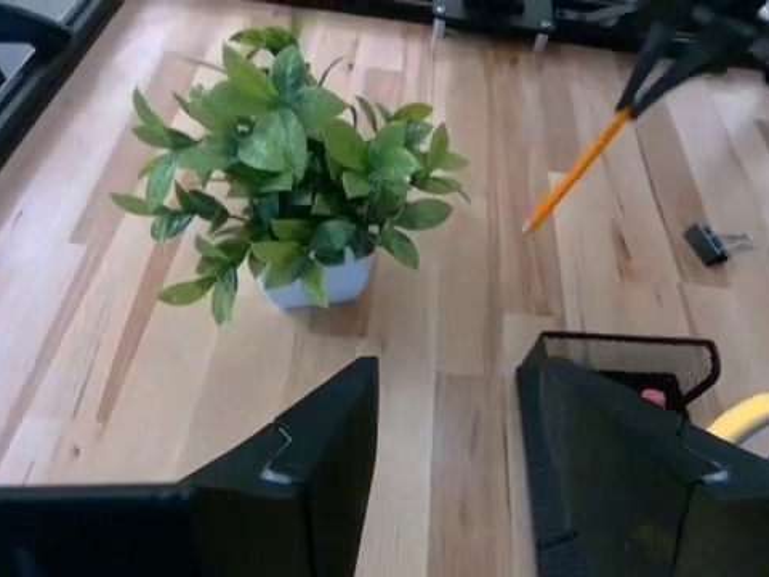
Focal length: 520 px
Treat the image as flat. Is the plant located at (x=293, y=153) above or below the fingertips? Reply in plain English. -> In the image, the plant located at (x=293, y=153) is above the fingertips.
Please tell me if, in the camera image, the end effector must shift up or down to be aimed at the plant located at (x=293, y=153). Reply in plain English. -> In the wrist camera frame, the gripper points at the plant located at (x=293, y=153) by going up.
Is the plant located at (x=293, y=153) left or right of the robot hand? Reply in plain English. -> Measured against the claw, the plant located at (x=293, y=153) lies left.
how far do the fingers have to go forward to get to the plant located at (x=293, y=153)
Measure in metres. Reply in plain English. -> Along the tool axis, the plant located at (x=293, y=153) sits beyond the tool tip by 0.107 m.
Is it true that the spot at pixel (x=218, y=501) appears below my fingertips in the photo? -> Yes.
